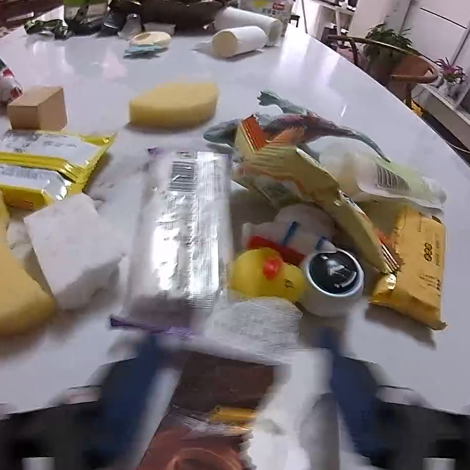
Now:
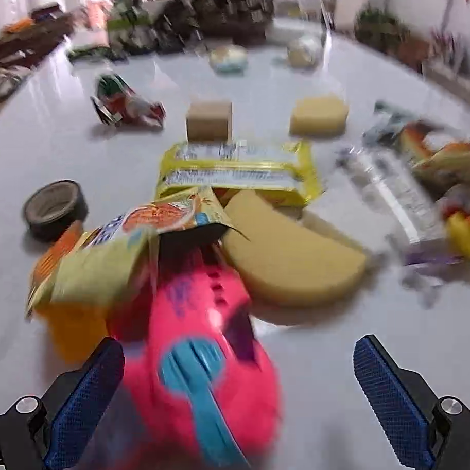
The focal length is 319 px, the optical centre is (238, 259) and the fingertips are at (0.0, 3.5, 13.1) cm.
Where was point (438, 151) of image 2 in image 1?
[261, 148]
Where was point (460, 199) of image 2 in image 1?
[286, 229]
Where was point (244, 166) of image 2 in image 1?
[25, 160]
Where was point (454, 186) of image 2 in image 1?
[287, 207]
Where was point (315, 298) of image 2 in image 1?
out of view
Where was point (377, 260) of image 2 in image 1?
[84, 297]
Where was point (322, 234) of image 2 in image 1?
[15, 252]
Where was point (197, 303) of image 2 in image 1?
out of view
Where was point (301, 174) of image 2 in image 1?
[72, 175]
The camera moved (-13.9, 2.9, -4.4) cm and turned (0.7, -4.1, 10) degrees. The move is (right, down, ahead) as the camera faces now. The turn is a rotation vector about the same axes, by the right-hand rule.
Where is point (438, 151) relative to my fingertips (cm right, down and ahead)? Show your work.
Match in image 1: (261, 148)
Lens distortion: too large to triangulate
Estimated depth ~ 21.0 cm
Right of the camera ~ 16.2 cm
Down from the camera ~ -8.7 cm
Offset = (right, down, depth) - fingertips = (16.2, -8.7, 21.0) - (0.0, 3.5, 13.1) = (16.2, -12.2, 7.9) cm
Is that point where the fingertips would close? no
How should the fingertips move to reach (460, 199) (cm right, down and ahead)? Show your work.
Match in image 1: (286, 229)
Lens distortion: too large to triangulate
Estimated depth ~ 19.4 cm
Right of the camera ~ 16.7 cm
Down from the camera ~ -4.5 cm
Offset = (right, down, depth) - fingertips = (16.7, -4.5, 19.4) - (0.0, 3.5, 13.1) = (16.7, -8.0, 6.3) cm
Is that point where the fingertips would close? no
